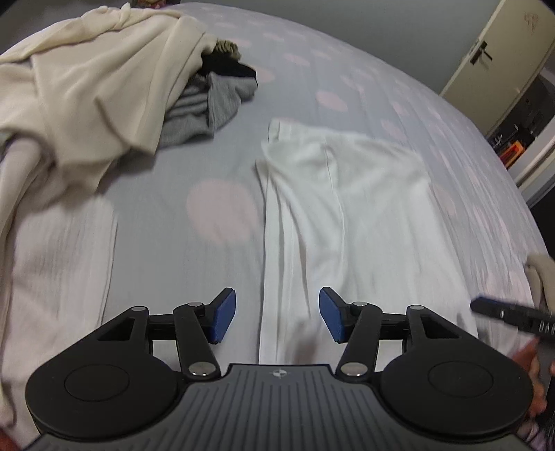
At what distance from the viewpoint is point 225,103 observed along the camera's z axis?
299 mm

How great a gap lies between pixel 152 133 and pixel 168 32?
0.156 meters

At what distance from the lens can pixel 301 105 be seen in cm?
38.7

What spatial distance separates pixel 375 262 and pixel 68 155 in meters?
0.284

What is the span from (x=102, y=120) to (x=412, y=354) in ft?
0.829

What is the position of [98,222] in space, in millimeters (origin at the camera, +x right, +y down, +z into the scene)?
(-145, -7, 173)

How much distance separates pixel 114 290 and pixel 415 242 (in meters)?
0.317

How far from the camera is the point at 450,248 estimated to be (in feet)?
1.015

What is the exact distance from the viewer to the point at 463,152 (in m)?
0.621

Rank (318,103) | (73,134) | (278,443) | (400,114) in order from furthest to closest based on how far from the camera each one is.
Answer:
(400,114), (318,103), (73,134), (278,443)

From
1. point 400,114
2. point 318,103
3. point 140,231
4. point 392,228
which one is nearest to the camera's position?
point 140,231

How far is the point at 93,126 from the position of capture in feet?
0.524

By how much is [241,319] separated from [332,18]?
6.758ft

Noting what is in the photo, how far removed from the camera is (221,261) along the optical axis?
20.4 centimetres

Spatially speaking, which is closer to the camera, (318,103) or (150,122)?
(150,122)

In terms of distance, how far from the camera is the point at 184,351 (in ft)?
0.221

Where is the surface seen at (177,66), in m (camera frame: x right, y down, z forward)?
(-0.114, -0.187, 0.234)

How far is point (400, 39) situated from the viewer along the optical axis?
1.401 m

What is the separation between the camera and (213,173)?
251mm

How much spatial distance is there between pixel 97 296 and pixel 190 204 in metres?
0.115

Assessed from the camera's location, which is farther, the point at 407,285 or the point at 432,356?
the point at 407,285

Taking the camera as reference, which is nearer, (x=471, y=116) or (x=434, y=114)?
(x=434, y=114)

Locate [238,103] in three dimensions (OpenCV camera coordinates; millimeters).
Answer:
(-53, -171, 316)
